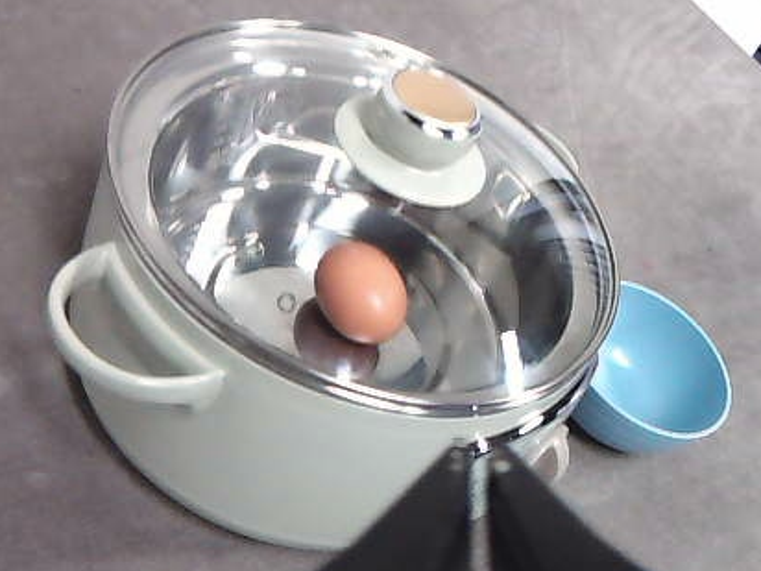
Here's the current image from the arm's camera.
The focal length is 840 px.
(1) Is the egg near (361, 291) leftward or rightward of the gripper?
Solution: left
(2) Lateral offset, tool tip to the lid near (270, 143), in mm?
Solution: 110 millimeters left
(3) Along the line the hand is pointing, how far ahead of the fingertips does the lid lie, in mm?
Solution: 335 millimeters
(4) how far forward must the claw go to be level with the egg near (361, 291)
[mm]
Solution: 283 millimeters
